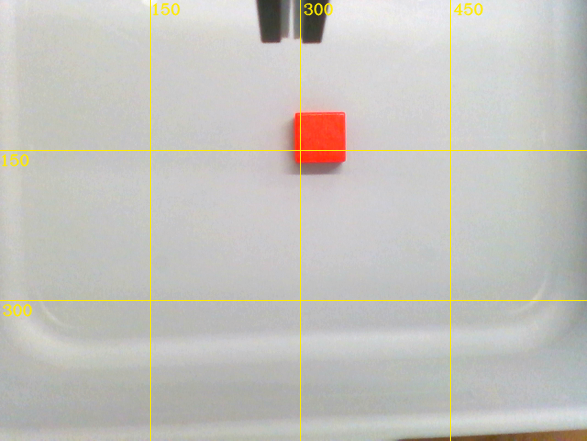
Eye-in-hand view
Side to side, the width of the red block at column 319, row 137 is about 44 mm.
